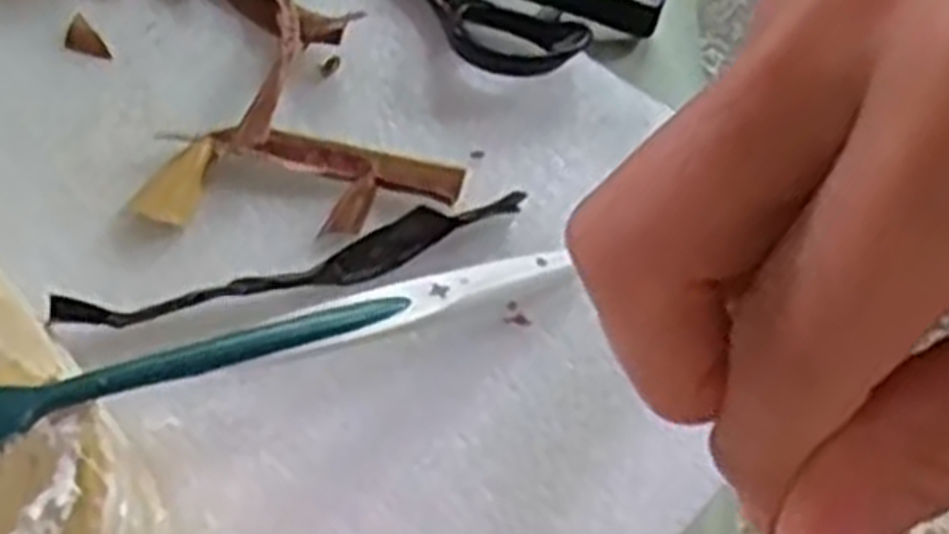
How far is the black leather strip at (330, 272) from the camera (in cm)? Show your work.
Edges: (47, 320), (521, 206)
Physical size: about 13.6 cm
Size in pixels = sqrt((521 - 47)^2 + (320 - 206)^2) = 488 px
Focal length: about 1220 px
Depth = focal length * physical size / size in pixels = 1220 * 13.6 / 488 = 34.0 cm
